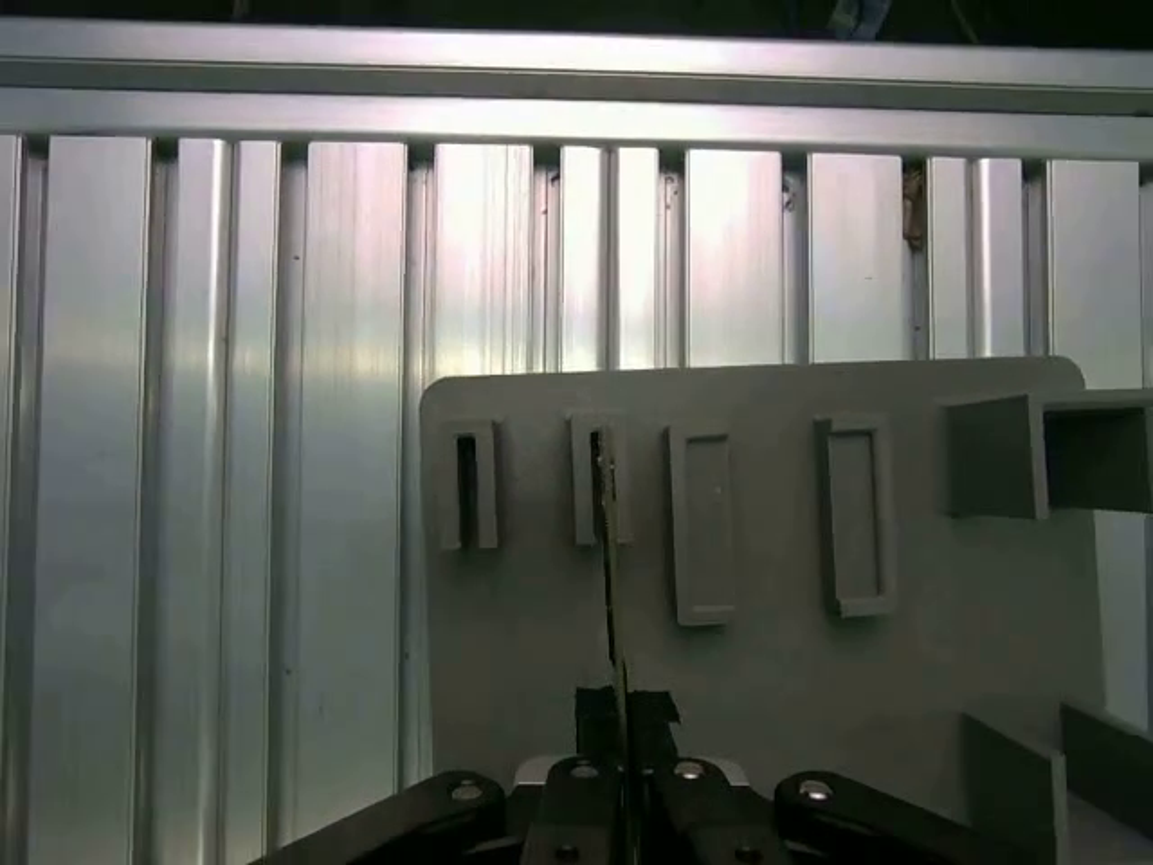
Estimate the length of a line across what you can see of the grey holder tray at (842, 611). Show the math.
True size ≈ 20.5 cm
Opposite edges: (429, 610), (1098, 610)
Apparent size = 1098 - 429 = 669 px
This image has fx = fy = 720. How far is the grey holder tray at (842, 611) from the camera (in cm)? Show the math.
Distance from the camera = focal length · true size / apparent size = 720 · 20.5 / 669 = 22.1 cm
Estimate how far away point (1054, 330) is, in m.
0.229
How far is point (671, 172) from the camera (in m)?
0.230
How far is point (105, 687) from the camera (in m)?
0.214
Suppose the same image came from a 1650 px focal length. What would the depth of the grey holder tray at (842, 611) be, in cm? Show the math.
Distance from the camera = focal length · true size / apparent size = 1650 · 20.5 / 669 = 50.6 cm
